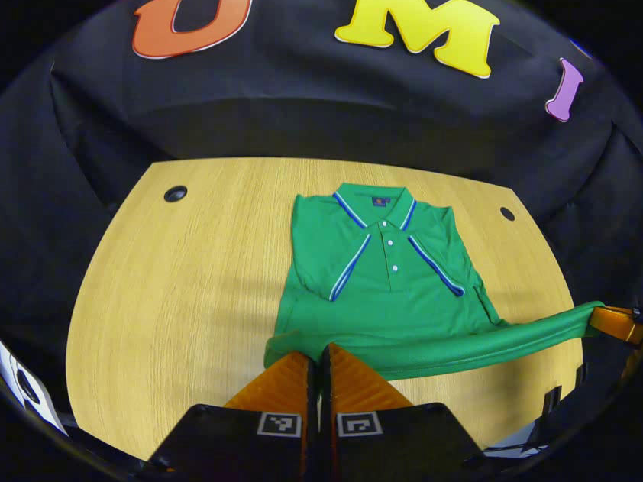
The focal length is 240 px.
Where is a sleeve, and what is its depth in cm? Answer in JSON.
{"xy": [332, 241], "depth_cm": 40.6}
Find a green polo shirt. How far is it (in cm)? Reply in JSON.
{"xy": [382, 290], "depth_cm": 35.2}
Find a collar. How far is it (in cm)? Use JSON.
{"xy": [359, 206], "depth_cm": 45.8}
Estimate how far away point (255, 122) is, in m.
0.438
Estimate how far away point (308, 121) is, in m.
0.447
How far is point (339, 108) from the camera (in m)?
0.418
